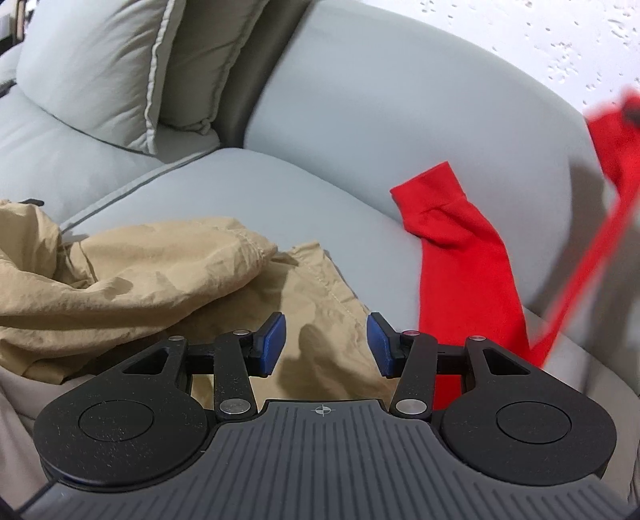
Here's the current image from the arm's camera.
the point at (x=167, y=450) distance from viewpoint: 43 millimeters
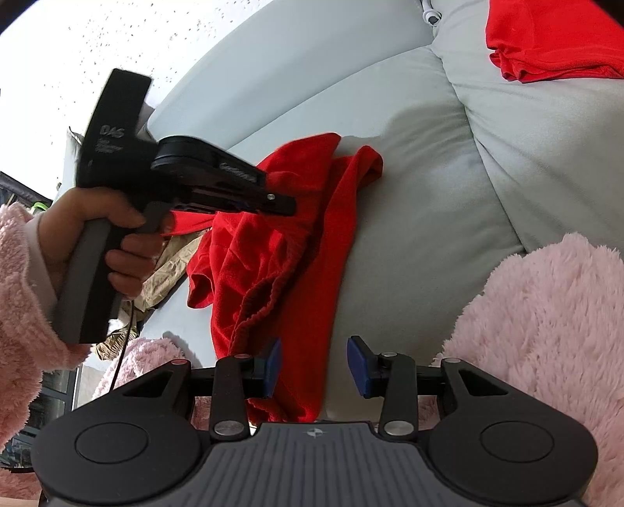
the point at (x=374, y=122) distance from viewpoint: 408 millimeters
